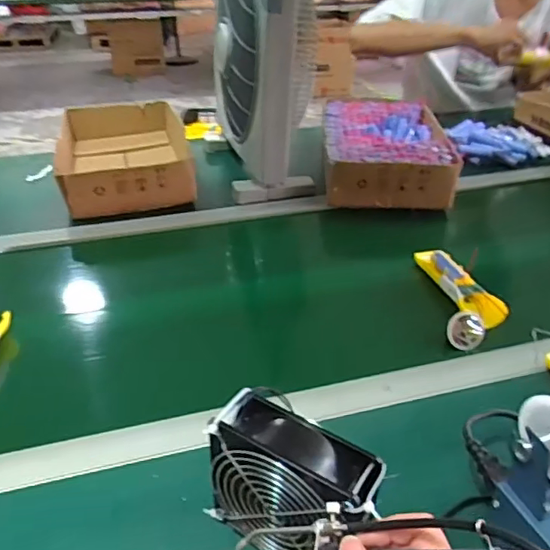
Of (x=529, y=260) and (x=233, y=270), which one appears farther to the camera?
(x=529, y=260)

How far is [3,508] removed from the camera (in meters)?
0.46

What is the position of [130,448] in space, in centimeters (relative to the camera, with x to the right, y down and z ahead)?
(-13.1, 15.8, 49.9)

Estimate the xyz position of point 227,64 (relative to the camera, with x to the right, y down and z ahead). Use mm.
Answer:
(-81, -358, 933)

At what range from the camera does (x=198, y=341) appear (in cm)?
118.6

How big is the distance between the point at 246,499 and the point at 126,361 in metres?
0.88

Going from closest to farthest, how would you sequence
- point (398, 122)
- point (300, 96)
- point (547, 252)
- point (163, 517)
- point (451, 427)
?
point (163, 517) < point (451, 427) < point (300, 96) < point (398, 122) < point (547, 252)

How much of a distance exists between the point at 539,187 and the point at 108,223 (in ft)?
3.70

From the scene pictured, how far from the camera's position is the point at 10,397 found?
3.975 ft

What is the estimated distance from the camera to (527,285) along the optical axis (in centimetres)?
154.6

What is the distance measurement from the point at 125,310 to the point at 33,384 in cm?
26.5

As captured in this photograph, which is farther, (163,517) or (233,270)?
(233,270)

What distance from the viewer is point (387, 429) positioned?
21.69 inches

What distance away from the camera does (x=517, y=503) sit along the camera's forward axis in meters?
0.39

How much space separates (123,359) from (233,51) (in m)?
0.69

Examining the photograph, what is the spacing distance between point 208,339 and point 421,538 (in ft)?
2.99

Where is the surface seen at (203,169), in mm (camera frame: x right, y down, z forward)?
(-153, -225, 1178)

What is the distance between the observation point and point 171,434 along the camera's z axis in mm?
505

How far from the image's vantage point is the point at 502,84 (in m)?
1.32

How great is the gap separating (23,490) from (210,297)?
0.73 metres

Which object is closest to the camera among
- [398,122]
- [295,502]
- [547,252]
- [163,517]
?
[295,502]

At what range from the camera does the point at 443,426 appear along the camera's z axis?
529 mm
